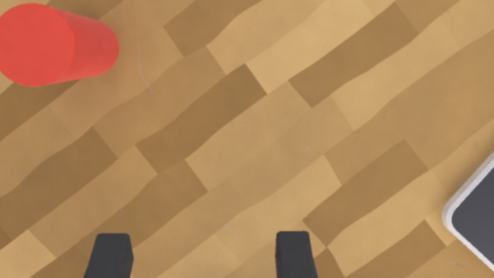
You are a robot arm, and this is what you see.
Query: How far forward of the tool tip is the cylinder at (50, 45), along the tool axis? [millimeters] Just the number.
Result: 55
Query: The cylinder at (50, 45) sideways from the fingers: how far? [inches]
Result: 2.1 left
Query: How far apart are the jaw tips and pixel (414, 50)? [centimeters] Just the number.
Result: 16.6
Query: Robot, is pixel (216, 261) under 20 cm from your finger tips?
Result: yes
